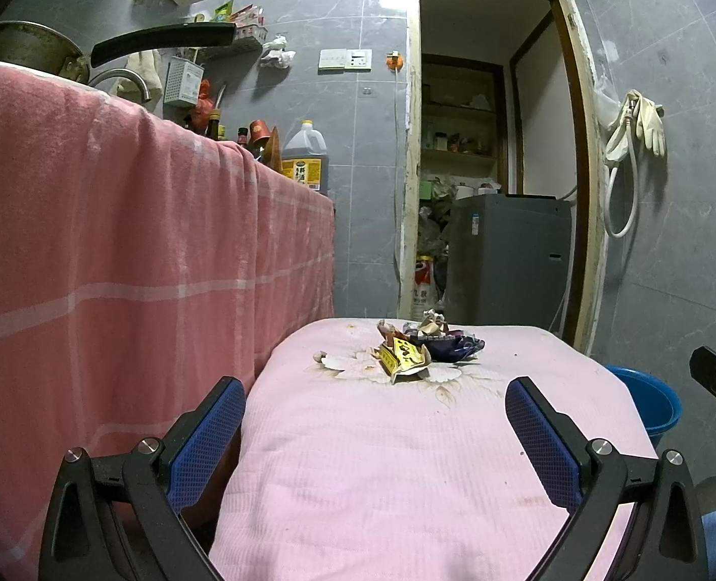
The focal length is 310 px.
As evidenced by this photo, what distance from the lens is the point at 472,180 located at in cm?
206.5

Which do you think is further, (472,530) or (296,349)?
(296,349)

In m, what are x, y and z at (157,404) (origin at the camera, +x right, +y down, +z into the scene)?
(-0.144, 0.080, 0.177)

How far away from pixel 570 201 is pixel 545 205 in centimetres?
19.0

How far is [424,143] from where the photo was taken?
2.034 metres

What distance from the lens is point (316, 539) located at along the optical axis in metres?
0.141

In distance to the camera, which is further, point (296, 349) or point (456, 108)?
point (456, 108)

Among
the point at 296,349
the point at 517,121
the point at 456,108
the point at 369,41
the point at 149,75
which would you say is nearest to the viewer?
the point at 296,349

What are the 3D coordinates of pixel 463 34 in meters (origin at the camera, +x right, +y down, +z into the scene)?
(0.704, -1.794, 1.509)

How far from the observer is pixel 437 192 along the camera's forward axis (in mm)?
1979

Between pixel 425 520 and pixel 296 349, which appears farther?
pixel 296 349

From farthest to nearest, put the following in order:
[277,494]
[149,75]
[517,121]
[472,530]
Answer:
[517,121] → [149,75] → [277,494] → [472,530]

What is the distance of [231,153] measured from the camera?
0.802ft

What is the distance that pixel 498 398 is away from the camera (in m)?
0.273

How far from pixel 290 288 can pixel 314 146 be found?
0.523m

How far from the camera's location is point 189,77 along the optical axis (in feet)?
2.256

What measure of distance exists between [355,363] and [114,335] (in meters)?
0.274

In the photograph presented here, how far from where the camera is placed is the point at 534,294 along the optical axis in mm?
1282

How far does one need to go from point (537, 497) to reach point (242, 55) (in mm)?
1307

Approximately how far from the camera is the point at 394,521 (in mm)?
154

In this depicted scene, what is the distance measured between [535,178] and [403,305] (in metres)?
1.397

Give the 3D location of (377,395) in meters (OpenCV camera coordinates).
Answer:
(0.019, 0.105, 0.295)

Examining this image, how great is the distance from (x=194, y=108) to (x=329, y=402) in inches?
39.51
